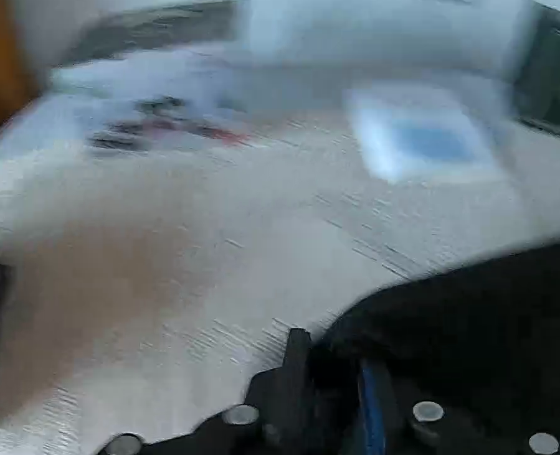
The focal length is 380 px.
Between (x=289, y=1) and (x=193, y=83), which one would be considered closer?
(x=193, y=83)

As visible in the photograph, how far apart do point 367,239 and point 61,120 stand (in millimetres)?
464

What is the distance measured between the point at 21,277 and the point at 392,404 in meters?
0.39

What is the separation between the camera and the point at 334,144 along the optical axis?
427mm

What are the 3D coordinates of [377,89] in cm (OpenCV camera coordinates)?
(12.7, -18.9, 48.2)

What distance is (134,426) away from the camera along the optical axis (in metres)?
0.25

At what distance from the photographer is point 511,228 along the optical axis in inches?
13.90

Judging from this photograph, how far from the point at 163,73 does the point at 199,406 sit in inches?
11.62

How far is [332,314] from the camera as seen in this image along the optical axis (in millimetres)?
304

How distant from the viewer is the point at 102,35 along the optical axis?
37.4cm

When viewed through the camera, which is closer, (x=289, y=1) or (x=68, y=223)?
(x=68, y=223)

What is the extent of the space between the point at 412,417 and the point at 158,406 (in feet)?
0.80

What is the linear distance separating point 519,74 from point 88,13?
0.70 metres

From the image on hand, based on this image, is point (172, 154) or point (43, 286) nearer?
point (43, 286)

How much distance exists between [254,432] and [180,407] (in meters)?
0.22

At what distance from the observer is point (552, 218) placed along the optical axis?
36.1cm

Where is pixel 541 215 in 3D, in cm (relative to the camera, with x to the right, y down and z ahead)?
(29.7, -1.7, 36.4)

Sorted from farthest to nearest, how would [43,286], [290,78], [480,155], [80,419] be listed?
[290,78] → [480,155] → [43,286] → [80,419]

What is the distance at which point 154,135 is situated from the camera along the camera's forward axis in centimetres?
39.9

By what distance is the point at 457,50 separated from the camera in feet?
2.02

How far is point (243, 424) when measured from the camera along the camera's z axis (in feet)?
0.24

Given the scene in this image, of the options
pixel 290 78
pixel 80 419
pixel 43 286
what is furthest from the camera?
pixel 290 78

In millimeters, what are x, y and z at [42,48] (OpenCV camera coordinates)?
(-464, -340, 569)
